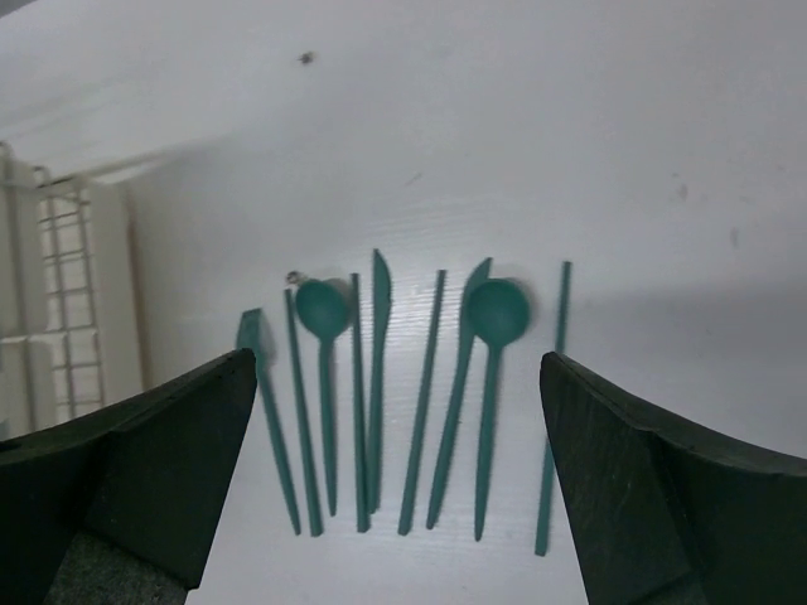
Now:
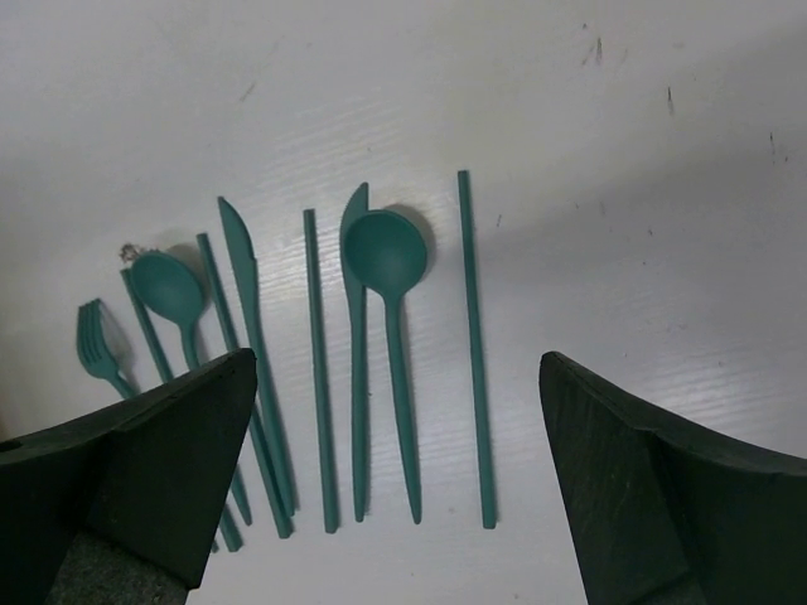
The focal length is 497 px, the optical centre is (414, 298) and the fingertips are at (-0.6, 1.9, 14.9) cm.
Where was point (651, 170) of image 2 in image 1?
[716, 285]
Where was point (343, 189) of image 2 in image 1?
[472, 259]
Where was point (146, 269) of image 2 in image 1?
[307, 291]
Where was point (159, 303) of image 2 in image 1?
[310, 319]
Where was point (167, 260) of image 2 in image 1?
[325, 287]
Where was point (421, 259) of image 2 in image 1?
[524, 321]
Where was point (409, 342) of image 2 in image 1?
[501, 385]
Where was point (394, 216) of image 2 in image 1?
[510, 285]
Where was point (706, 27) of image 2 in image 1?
[769, 191]
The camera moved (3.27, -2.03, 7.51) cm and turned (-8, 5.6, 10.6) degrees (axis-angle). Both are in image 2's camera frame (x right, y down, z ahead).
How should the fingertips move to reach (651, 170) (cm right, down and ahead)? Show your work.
Match in image 1: (716, 285)
Lens distortion: small
With the camera's turn undone = (716, 285) rotated by (8, -5.6, -10.6) degrees = (645, 168)
Parallax in x = 645 − 651 = -6 px, too small to triangulate
Estimated depth ≈ 21.6 cm
Right of the camera = (x − centre x) × depth ÷ focal length = (651 − 414) × 21.6 ÷ 497 = 10.3 cm
Down from the camera = (y − centre y) × depth ÷ focal length = (170 − 298) × 21.6 ÷ 497 = -5.6 cm
Offset = (right, down, depth) − fingertips = (10.3, -5.6, 21.6) − (-0.6, 1.9, 14.9) = (10.9, -7.5, 6.7) cm
Between the fingers? no
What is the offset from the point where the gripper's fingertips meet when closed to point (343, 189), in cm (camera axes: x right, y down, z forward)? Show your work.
Match in image 1: (472, 259)
Lens distortion: small
With the camera's turn undone = (472, 259) rotated by (8, -5.6, -10.6) degrees = (409, 183)
Parallax in x = 409 − 343 = 66 px
Pixels from centre = 409 − 414 = -5 px
Depth = (focal length × move right − pixels from centre × move ahead) ÷ parallax = (497 × 3.27 − (-5) × 7.51) ÷ 66 = (1625.19 − (-37.55)) ÷ 66 = 1662.74 ÷ 66 = 25.2 cm
Right of the camera = (x − centre x) × depth ÷ focal length = (343 − 414) × 25.2 ÷ 497 = -3.6 cm
Down from the camera = (y − centre y) × depth ÷ focal length = (189 − 298) × 25.2 ÷ 497 = -5.5 cm
Offset = (right, down, depth) − fingertips = (-3.6, -5.5, 25.2) − (-0.6, 1.9, 14.9) = (-3.0, -7.4, 10.3) cm
Between the fingers? no
